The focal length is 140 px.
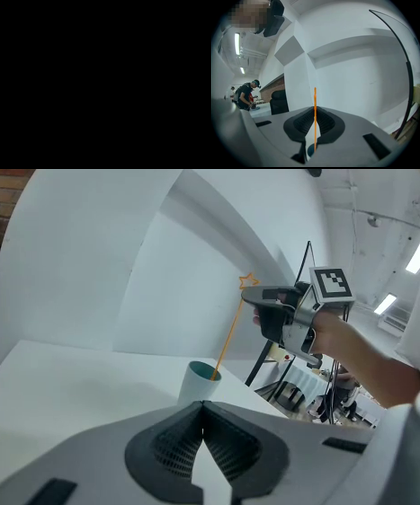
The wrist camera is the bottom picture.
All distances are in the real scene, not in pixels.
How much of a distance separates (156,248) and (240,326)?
81.7 centimetres

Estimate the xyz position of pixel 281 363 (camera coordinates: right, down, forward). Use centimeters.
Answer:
(120.6, 44.6, 217.0)

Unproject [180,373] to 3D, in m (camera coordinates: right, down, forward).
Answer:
(-0.104, 0.130, 0.464)

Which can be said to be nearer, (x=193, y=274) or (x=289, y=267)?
(x=193, y=274)

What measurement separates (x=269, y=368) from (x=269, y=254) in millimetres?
1750

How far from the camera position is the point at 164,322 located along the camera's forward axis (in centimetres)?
66.2

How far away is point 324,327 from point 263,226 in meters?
0.74

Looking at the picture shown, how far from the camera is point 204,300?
765 millimetres

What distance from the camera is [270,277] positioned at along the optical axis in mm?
1079

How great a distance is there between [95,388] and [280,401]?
2.73 metres

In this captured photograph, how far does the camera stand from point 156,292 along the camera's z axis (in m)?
0.58

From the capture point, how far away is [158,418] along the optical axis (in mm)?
71

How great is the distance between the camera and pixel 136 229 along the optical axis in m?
0.29

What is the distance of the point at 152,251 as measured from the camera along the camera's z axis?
484mm

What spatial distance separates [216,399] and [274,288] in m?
0.35

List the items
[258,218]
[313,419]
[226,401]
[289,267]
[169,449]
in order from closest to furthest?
[169,449] → [226,401] → [258,218] → [289,267] → [313,419]

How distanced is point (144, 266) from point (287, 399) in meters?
3.02

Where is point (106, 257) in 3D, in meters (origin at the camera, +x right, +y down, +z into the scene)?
(-0.273, -0.216, 0.275)

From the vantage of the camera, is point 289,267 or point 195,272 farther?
point 289,267

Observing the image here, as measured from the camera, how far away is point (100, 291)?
0.30 metres

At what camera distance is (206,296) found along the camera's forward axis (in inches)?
29.86

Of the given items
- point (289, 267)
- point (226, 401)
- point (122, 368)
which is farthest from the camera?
point (289, 267)

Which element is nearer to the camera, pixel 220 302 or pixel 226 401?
pixel 226 401
